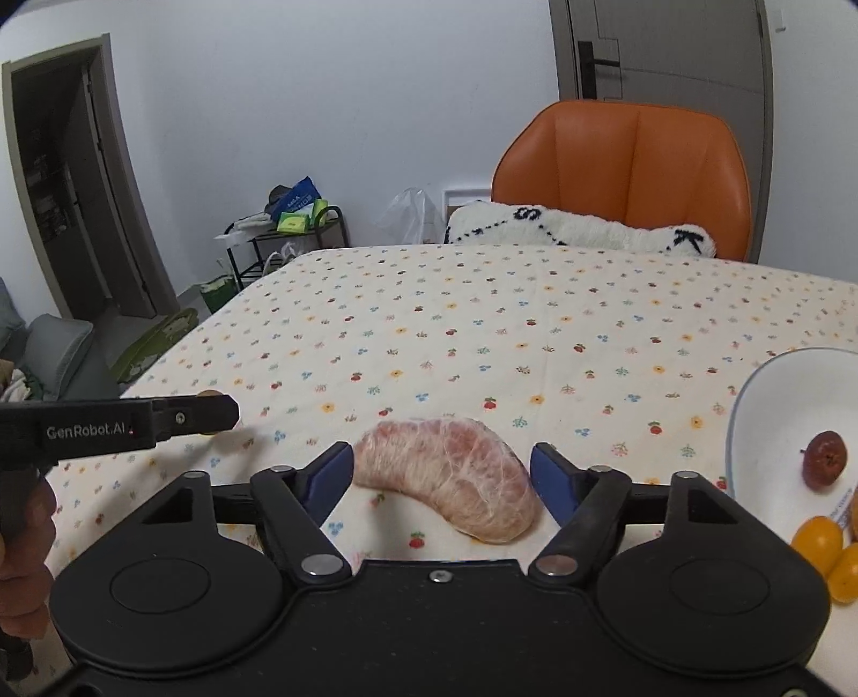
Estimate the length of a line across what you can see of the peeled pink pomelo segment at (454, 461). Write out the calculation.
True span ~ 4.3 cm
Opposite edges: (433, 508), (473, 420)
Span in pixels = sqrt((473 - 433)**2 + (508 - 420)**2) = 97 px
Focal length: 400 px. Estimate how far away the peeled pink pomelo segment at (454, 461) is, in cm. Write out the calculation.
Depth = focal length * true span / span in pixels = 400 * 4.3 / 97 = 17.7 cm
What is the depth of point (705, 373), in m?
0.209
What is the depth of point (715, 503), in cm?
6.8
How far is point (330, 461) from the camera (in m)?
0.115
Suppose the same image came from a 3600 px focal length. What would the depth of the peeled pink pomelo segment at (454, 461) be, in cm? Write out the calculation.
Depth = focal length * true span / span in pixels = 3600 * 4.3 / 97 = 159.6 cm
